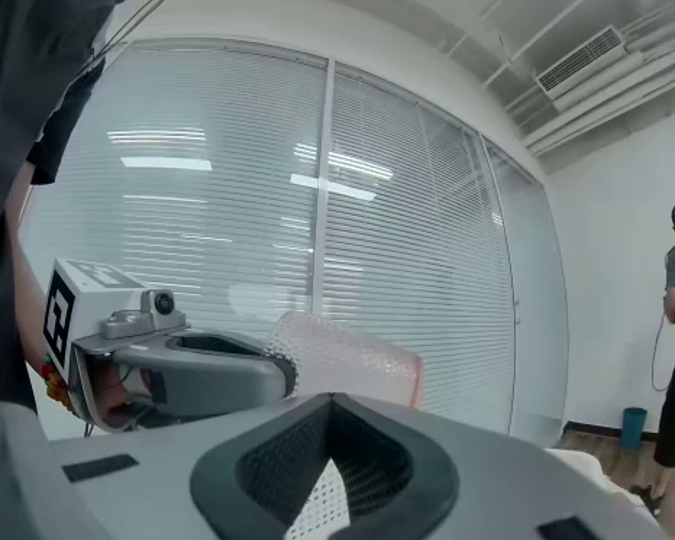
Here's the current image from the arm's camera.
What distance separates the spot at column 393, row 297 from the camera (centimeters)? Answer in JSON.
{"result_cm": 72.9}

Which has more distance from the camera: the spot at column 330, row 152 or the spot at column 381, row 129? Answer in JSON.
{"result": "spot at column 381, row 129"}

Please tell me the depth of the spot at column 535, row 329 as seen from the camera. Give it in centimeters. Answer in JSON.
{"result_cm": 104.2}

Depth-wise, which is further back, the spot at column 412, row 291 or the spot at column 413, row 157? Answer in JSON.
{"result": "spot at column 413, row 157"}

the spot at column 232, row 287 further than 77 cm from cam
Answer in JSON.
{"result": false}

Estimate the true distance between the spot at column 232, row 287 and the spot at column 413, row 157. Give it in centimeters. Answer in JSON.
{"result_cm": 94.4}

Distance, the spot at column 412, row 291 to the spot at column 393, row 297 (centimeters)? Answer in JSON.
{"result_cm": 8.7}

